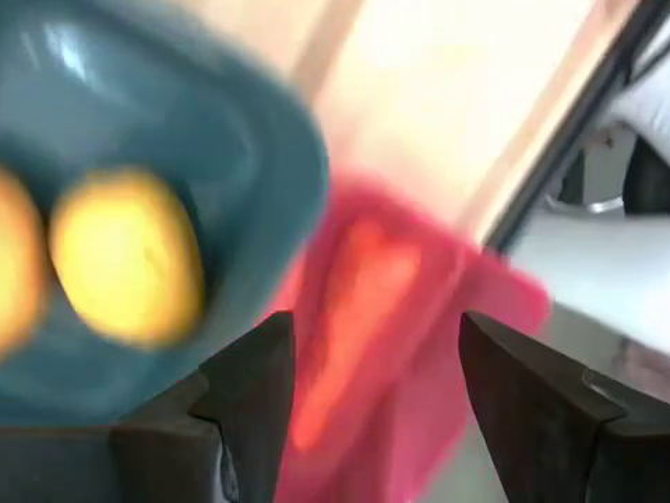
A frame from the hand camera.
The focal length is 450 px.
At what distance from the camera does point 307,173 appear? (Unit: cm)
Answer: Close to 15.9 cm.
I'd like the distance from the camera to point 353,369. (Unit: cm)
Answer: Estimated at 27.3 cm.
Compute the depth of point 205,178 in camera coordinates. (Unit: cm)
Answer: The camera is 21.4 cm from point 205,178.
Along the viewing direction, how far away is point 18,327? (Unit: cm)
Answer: About 17.7 cm from the camera.
